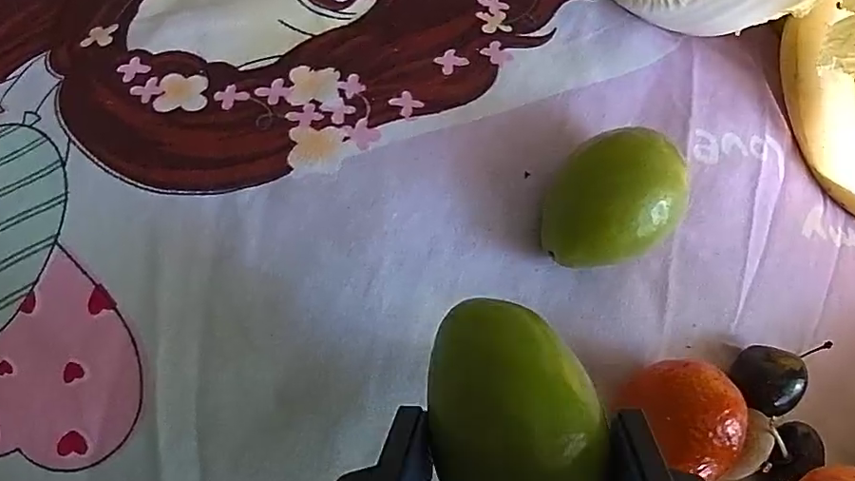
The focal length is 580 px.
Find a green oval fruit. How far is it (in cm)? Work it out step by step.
Position in the image: (515, 409)
Edges: (430, 434), (607, 431)
Size in the image = sqrt((607 - 430)**2 + (434 - 431)**2) = 177 px
True size ~ 3.5 cm
Distance = focal length * true size / size in the image = 580 * 3.5 / 177 = 11.5 cm
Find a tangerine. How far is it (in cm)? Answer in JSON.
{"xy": [694, 409], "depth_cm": 15.4}
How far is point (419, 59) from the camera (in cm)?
18.3
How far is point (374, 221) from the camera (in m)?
0.163
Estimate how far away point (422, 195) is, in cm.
17.0
